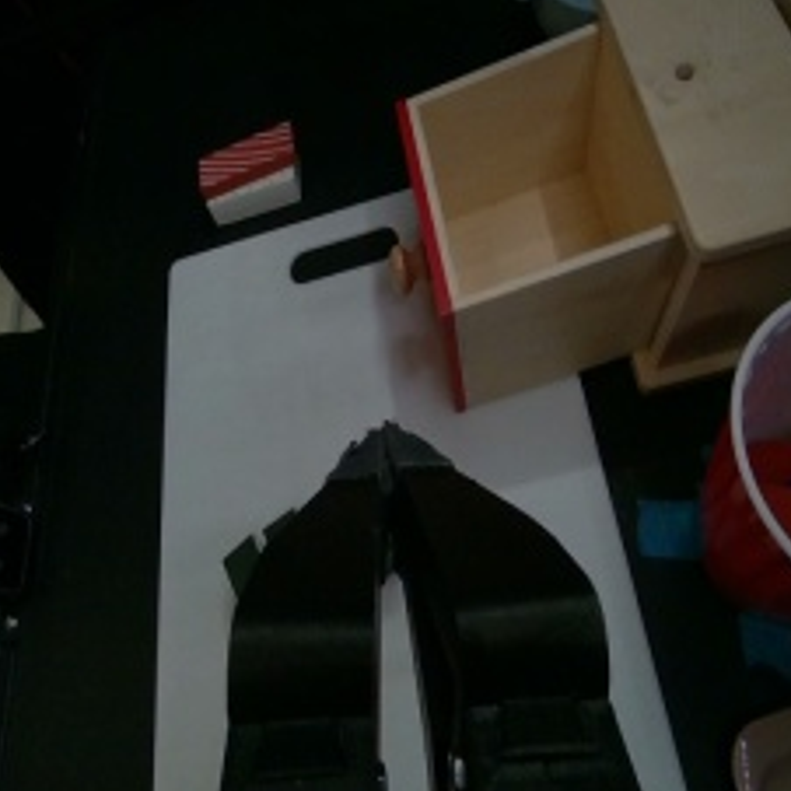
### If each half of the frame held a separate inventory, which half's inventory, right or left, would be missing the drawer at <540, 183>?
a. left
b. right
a. left

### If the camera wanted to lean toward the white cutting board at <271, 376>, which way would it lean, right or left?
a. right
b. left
b. left

